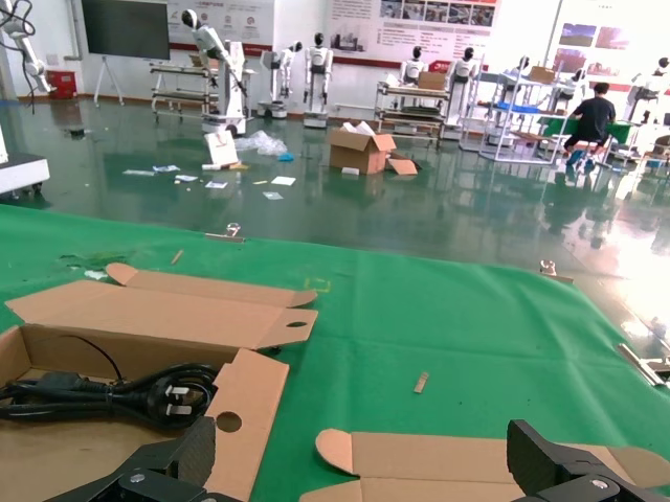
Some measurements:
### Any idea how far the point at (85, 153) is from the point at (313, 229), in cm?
266.5

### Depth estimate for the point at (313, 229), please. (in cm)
299.5

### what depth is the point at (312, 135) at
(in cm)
568.1

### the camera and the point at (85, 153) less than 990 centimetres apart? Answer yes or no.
Yes

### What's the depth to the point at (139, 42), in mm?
5508

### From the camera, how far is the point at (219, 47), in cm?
478.2

